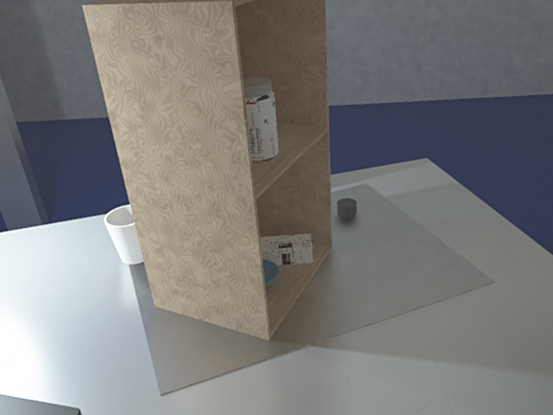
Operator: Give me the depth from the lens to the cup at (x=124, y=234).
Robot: The cup at (x=124, y=234) sits about 98.2 centimetres away.
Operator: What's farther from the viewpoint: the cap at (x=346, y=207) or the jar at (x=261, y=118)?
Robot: I'd go with the cap.
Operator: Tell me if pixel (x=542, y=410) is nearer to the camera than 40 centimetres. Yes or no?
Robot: no
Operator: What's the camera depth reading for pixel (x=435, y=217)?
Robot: I'd say 110.1 centimetres.
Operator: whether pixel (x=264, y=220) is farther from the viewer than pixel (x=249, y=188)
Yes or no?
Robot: yes
